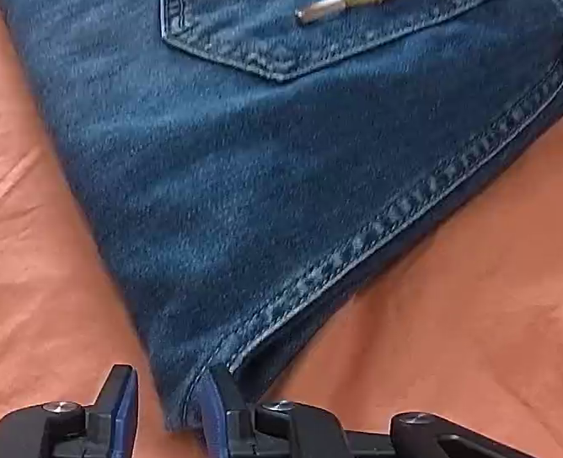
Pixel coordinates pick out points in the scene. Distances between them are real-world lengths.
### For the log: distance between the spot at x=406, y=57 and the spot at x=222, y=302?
13.4 centimetres.

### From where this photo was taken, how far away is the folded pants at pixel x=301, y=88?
25.4 centimetres.

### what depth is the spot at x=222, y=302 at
21.2 centimetres.

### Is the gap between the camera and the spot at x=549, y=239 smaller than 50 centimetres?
Yes.

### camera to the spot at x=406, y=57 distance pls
26.4 centimetres.

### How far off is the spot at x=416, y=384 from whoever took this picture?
22.2 centimetres.

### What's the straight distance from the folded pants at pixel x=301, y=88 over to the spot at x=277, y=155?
3.3 centimetres.

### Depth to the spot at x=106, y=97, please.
26.4 centimetres.

